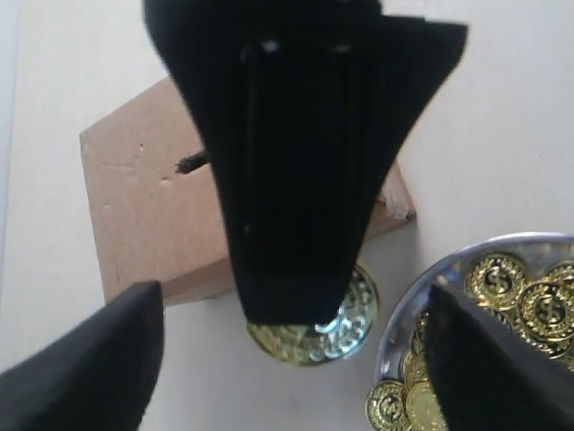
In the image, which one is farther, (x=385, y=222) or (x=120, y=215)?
(x=120, y=215)

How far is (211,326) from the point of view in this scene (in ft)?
1.344

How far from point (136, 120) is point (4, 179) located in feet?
1.117

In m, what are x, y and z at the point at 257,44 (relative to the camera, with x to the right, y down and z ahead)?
(-0.006, -0.035, 0.098)

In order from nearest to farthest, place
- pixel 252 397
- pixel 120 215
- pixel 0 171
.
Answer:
pixel 120 215, pixel 252 397, pixel 0 171

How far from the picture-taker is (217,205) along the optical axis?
287 mm

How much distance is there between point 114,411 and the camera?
3.71 inches

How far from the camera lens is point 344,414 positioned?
0.345 m

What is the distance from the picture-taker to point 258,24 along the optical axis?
97mm

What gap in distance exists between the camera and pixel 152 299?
4.39 inches

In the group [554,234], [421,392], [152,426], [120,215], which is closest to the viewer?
[554,234]

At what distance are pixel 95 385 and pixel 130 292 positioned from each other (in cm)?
2.7

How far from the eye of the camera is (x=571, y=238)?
10.80 inches

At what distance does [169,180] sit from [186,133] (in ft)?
0.105

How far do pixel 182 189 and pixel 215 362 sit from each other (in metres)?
0.169

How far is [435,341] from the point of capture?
0.113 m

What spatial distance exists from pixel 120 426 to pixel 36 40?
2.016 ft

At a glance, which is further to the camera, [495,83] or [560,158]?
[495,83]

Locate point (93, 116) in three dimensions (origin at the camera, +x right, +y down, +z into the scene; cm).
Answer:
(-20.6, -10.6, 51.9)

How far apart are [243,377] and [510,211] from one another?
233 mm

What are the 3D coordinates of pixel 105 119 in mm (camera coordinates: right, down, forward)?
(-130, -69, 348)

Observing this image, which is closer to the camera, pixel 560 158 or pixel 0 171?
pixel 560 158

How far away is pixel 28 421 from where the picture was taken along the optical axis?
0.212 ft
